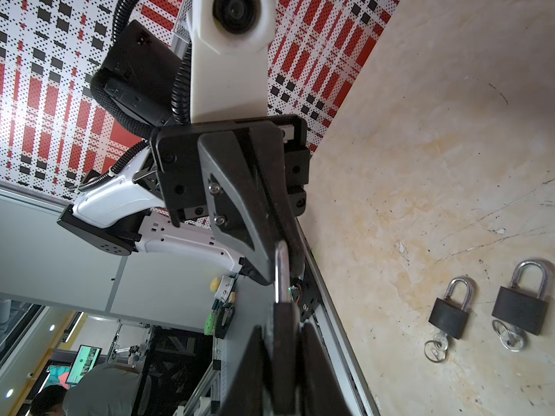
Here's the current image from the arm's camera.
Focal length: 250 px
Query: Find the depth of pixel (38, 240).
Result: 75.8 centimeters
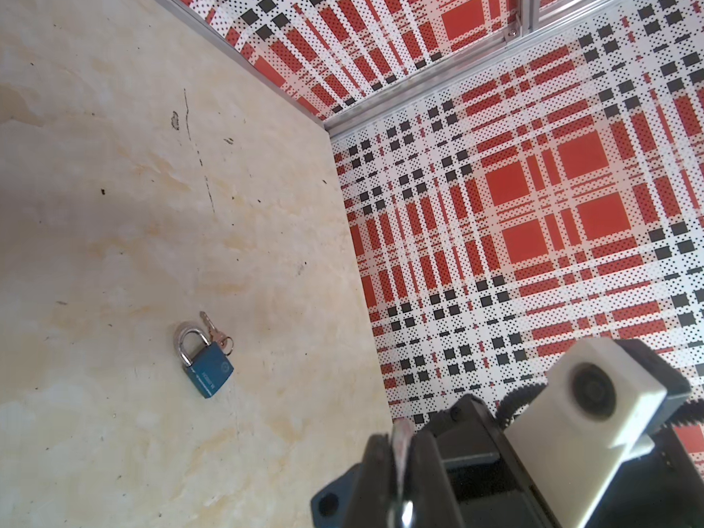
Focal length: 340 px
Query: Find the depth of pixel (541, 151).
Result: 61.2 centimeters
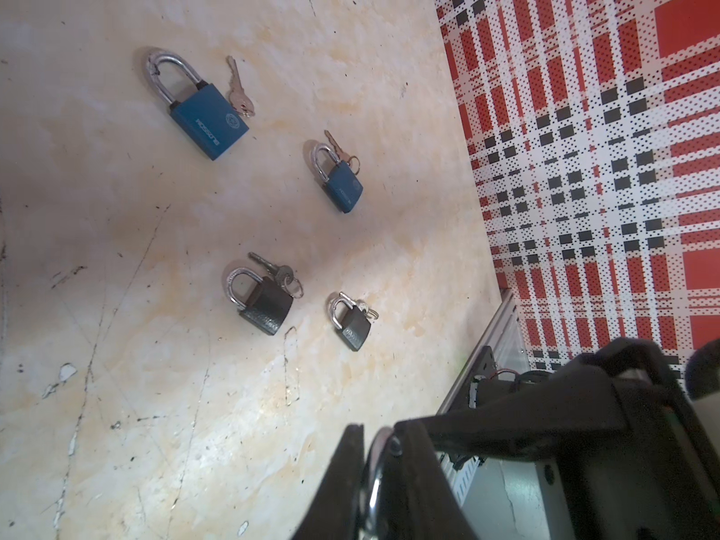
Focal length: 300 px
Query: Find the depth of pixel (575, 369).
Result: 10.9 centimeters
